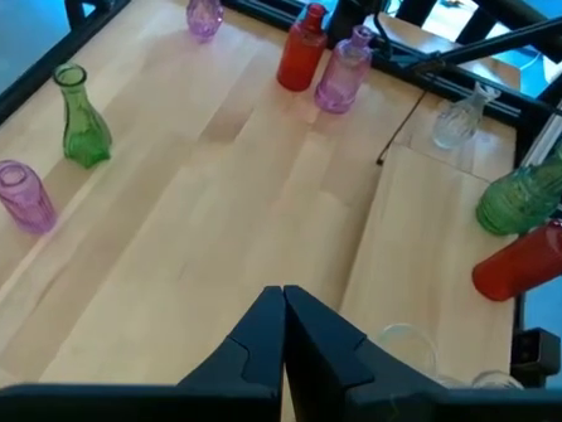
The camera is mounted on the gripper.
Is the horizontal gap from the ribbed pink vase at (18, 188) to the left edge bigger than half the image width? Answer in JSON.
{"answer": "no"}
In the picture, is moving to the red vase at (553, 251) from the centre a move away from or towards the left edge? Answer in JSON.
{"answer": "away from"}
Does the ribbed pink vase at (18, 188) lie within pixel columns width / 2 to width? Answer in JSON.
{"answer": "no"}
